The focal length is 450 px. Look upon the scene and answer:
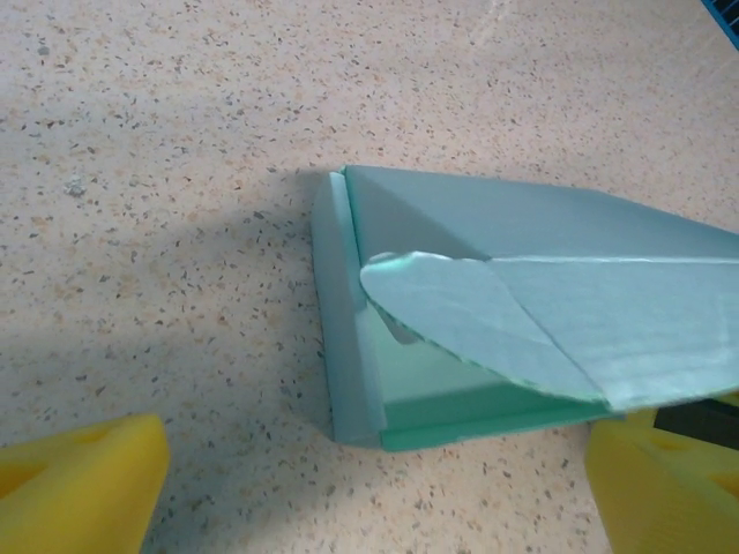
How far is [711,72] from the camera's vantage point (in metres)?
0.445

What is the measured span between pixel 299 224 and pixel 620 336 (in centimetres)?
15.4

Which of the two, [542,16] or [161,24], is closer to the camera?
[161,24]

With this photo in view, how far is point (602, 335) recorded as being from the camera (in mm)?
81

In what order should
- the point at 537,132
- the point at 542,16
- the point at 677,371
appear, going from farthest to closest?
the point at 542,16 → the point at 537,132 → the point at 677,371

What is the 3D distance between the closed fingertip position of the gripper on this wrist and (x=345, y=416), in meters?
0.070

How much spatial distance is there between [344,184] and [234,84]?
9.9cm

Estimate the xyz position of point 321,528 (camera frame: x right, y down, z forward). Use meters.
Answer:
(-0.018, 0.093, 0.164)

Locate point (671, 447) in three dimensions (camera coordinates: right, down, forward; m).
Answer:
(0.052, 0.029, 0.076)

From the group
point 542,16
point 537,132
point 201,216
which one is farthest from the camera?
point 542,16

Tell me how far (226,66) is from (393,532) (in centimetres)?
23.0

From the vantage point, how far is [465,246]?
0.104 m

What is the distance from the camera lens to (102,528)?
0.074 metres

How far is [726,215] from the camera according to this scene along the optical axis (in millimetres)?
352

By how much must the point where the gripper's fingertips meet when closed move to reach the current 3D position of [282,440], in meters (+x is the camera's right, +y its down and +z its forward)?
(-0.034, 0.028, 0.078)

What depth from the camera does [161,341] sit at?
0.169 meters

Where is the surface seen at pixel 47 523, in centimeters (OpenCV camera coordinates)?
(-4.5, 3.4, 6.2)

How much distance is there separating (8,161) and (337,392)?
157mm

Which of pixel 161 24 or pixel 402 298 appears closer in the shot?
pixel 402 298

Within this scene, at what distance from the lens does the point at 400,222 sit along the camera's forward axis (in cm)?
13.6

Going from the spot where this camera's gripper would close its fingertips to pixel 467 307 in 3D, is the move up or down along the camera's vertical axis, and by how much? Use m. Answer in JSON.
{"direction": "up", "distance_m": 0.029}

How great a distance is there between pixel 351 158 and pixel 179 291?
0.111 m

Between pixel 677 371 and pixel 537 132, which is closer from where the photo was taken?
pixel 677 371

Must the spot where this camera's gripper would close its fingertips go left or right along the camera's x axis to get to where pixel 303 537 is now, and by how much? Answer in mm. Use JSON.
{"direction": "left", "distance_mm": 25}

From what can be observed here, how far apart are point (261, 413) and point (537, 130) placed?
25.4 centimetres

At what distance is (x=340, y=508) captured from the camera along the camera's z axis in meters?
0.169

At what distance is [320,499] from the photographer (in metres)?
0.168
